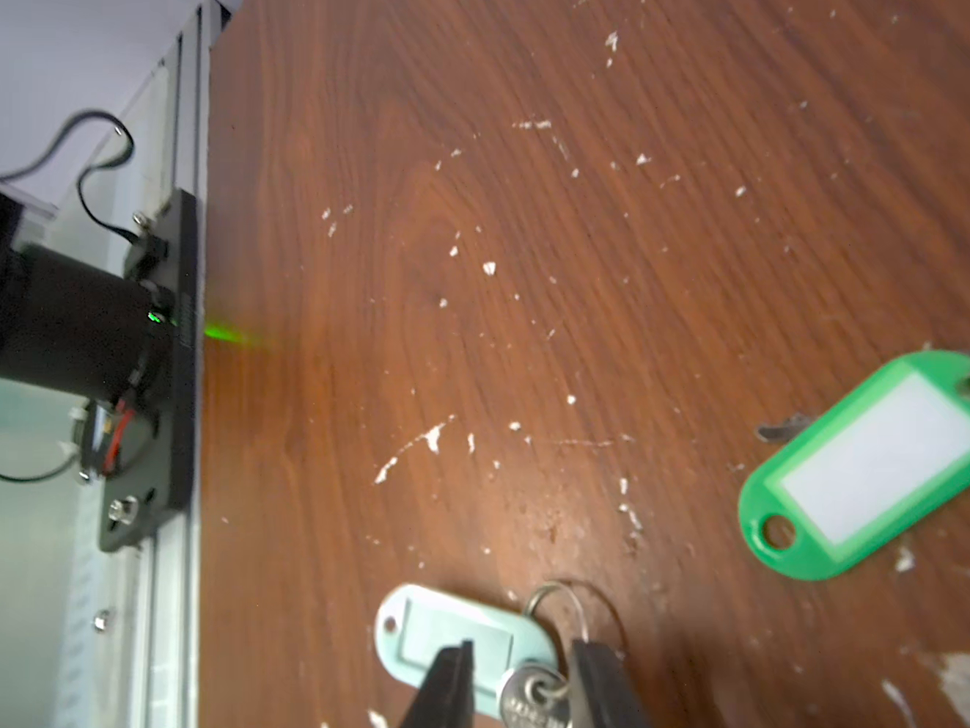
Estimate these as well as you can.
Camera-to-green key tag at pixel (935,420) range (metres)? Number only. 0.083
How far should the fingers shift up or down, in the wrist frame, to be in line with the green key tag at pixel (935,420) (metres)? Number only. Positive means up. +0.047
How far is the green key tag at pixel (935,420) laterally from where the fingertips are (metres)? Number only. Use signs: + is right. +0.073
